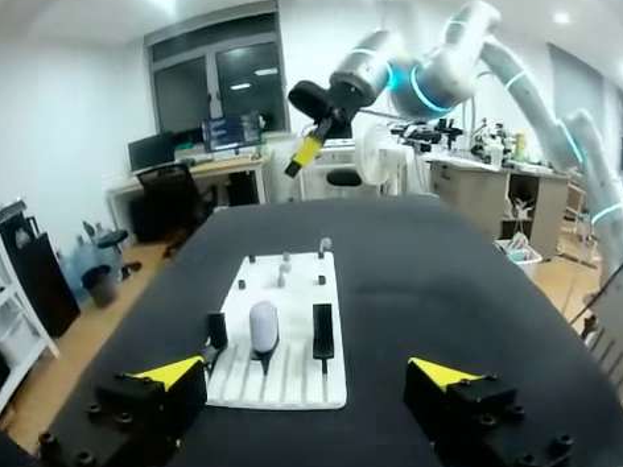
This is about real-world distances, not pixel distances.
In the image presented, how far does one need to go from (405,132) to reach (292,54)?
65.83 inches

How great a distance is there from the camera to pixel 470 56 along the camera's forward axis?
0.358 m

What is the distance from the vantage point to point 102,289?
1601mm

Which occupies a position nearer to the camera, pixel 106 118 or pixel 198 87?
pixel 106 118

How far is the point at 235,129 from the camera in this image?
2.498 m

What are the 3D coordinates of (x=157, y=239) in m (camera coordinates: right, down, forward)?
(-1.714, 0.034, 2.772)

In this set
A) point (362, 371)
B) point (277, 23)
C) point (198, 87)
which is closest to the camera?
point (362, 371)

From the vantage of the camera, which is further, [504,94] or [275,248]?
[504,94]

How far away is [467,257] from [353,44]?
2877 mm

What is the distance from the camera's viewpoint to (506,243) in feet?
4.961

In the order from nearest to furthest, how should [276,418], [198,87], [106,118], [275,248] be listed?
[276,418], [275,248], [106,118], [198,87]

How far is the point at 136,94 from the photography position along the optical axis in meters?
2.584

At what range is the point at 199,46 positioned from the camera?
8.422 ft

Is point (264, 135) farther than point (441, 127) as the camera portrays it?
Yes

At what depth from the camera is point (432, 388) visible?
7.9cm

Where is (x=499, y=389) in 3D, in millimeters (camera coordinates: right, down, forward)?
(60, 47, 62)

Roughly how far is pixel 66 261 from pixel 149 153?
141.9 centimetres

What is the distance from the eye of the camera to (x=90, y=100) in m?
1.883

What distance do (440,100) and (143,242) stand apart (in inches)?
125.68

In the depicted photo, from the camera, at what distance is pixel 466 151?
1.815m

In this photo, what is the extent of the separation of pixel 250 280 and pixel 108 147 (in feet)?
9.524

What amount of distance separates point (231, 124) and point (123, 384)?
9.027 ft

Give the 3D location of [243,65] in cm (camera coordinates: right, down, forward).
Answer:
(-74.5, -193.2, 267.5)
